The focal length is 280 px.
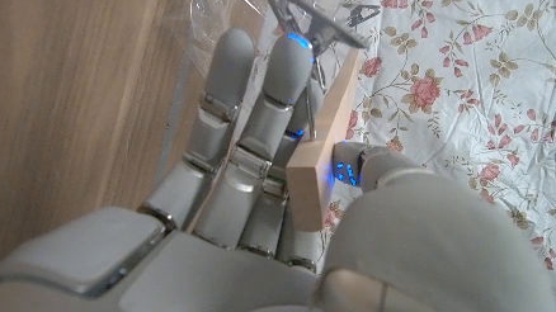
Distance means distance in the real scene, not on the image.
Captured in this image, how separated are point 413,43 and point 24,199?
0.669 metres

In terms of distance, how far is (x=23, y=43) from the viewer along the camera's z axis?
6.41 inches

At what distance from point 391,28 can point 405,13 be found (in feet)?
0.127

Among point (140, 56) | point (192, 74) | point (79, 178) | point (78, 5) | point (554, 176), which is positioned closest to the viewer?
point (78, 5)

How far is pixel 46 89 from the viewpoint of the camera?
0.180 metres

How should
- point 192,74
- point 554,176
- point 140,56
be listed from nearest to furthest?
point 140,56 → point 192,74 → point 554,176

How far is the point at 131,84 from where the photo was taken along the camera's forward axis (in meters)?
0.254

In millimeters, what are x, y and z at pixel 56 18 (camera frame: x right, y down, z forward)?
(-133, -75, 178)

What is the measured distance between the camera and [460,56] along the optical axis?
60.2 cm

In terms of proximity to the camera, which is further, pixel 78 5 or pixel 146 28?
pixel 146 28

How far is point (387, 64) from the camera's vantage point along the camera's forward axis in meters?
0.617

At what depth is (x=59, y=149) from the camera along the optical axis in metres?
0.195

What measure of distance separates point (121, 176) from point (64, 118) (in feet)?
0.267

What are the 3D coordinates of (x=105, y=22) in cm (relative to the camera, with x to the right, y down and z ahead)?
(-12.5, -8.8, 21.5)

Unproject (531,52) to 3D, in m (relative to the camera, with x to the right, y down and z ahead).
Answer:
(0.509, -0.189, 0.586)

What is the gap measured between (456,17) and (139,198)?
0.675 meters

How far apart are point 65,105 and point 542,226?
775mm

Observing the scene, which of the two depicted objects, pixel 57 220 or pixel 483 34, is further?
pixel 483 34

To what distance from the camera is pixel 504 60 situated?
59.0 centimetres

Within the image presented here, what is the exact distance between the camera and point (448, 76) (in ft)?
1.960

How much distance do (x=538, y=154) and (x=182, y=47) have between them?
0.683 m

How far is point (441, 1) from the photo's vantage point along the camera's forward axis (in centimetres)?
61.3

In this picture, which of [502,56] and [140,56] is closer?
[140,56]
